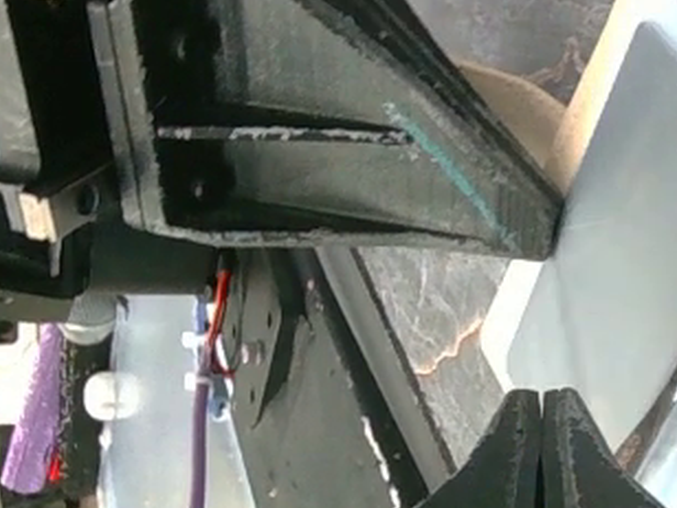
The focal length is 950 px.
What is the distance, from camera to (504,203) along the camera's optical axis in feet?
0.619

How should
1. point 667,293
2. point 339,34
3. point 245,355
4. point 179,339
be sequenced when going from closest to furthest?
point 667,293
point 339,34
point 245,355
point 179,339

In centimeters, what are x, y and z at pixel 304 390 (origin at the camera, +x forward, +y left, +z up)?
(36.5, 1.1, -5.1)

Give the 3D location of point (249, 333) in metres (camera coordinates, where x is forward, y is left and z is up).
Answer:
(0.409, 0.035, -0.033)

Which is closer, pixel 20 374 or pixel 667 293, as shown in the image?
pixel 667 293

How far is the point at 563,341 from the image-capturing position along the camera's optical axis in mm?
191

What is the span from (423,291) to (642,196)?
113mm

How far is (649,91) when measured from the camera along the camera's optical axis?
0.167 metres

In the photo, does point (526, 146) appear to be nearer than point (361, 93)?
No

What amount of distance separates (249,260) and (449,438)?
17.6 cm

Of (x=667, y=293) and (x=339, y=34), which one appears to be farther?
(x=339, y=34)

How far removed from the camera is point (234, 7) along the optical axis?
192 millimetres

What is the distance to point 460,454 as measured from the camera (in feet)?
0.808

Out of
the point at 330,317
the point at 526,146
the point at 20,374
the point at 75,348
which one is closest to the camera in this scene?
the point at 526,146

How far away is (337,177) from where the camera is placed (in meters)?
0.201

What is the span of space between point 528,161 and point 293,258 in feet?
0.659

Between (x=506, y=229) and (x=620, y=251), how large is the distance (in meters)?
0.027

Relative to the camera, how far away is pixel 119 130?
20.0 cm

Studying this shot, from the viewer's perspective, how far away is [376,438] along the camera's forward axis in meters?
0.301

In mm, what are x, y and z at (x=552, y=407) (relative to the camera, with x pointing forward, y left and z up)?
(129, -30, -21)

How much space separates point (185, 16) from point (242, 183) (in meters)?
0.036

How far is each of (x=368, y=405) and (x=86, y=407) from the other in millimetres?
588

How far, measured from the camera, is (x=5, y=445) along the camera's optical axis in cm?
147.3
